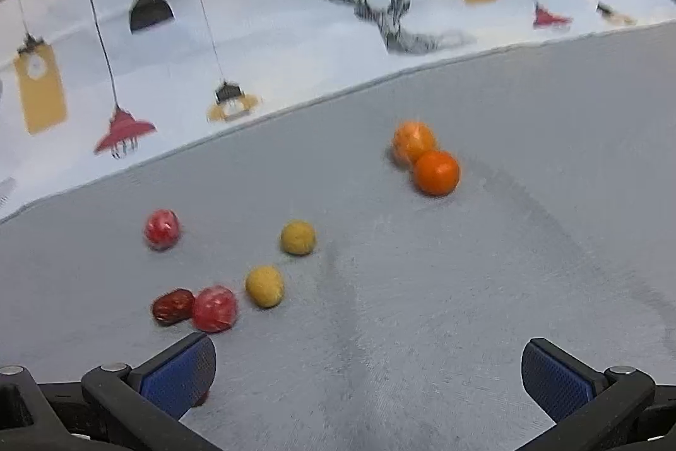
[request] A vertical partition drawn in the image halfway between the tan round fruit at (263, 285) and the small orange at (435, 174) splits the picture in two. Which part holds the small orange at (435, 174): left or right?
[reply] right
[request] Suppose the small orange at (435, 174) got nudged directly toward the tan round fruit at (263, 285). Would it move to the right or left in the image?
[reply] left
